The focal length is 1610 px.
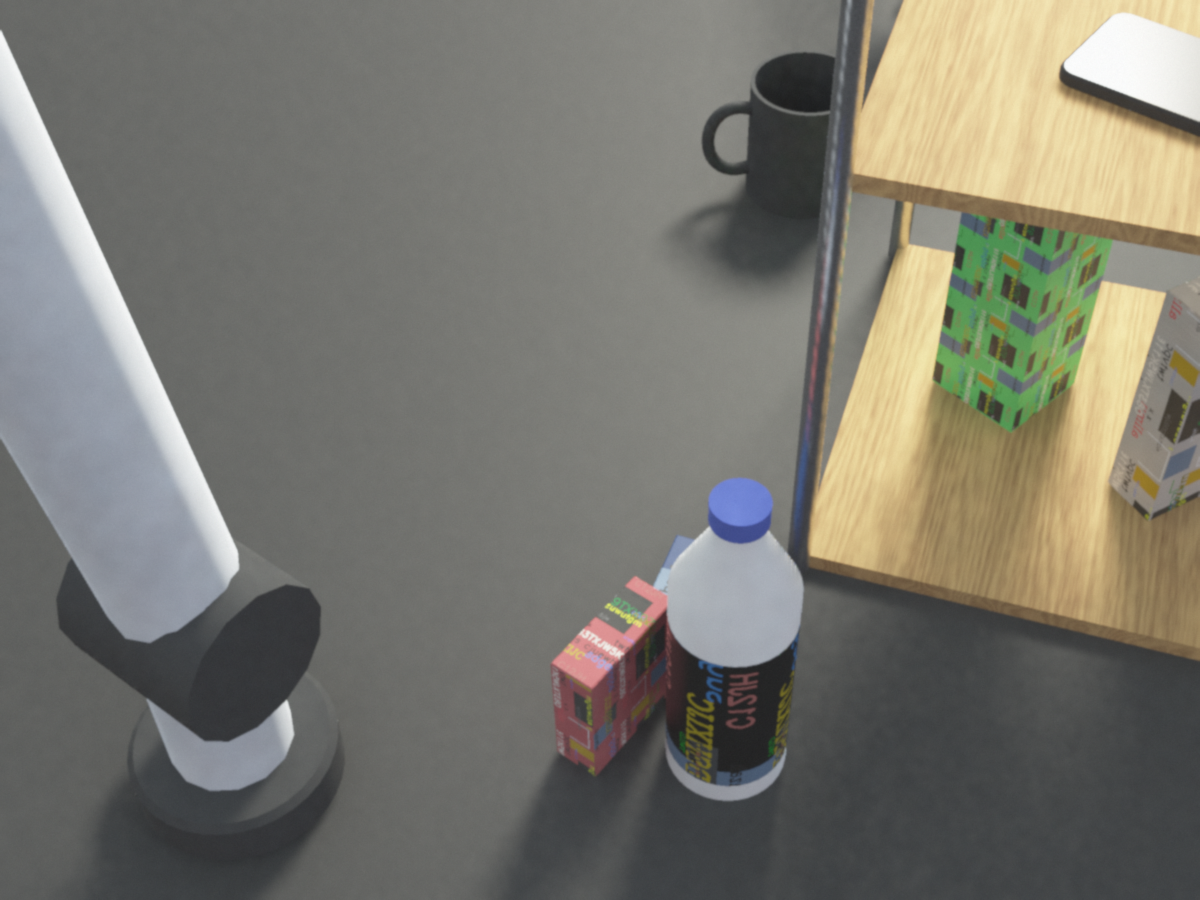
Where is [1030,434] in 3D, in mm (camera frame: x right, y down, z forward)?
(283, -10, 1062)

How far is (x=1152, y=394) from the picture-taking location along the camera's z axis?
0.958 m

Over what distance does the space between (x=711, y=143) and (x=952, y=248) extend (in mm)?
197

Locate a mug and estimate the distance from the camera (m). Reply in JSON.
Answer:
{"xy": [782, 134], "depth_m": 1.186}

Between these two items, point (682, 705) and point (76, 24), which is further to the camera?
point (76, 24)

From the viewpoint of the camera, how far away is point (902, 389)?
109.3 cm

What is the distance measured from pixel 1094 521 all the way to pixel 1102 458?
0.056 m

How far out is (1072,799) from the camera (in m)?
0.889

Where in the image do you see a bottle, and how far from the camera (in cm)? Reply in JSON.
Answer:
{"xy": [731, 648], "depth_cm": 79.0}

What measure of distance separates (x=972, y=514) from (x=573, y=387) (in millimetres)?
285

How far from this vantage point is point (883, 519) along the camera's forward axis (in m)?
1.015

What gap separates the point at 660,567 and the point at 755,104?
385mm

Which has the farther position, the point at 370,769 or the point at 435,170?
the point at 435,170

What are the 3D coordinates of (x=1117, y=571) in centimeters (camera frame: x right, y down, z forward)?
(31.5, 7.4, 98.2)

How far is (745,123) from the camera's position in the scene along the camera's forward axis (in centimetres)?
132.2

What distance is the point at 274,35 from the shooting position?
142.8cm

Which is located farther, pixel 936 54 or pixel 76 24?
pixel 76 24

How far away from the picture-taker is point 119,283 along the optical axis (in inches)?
47.40

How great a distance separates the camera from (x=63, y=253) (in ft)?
1.938
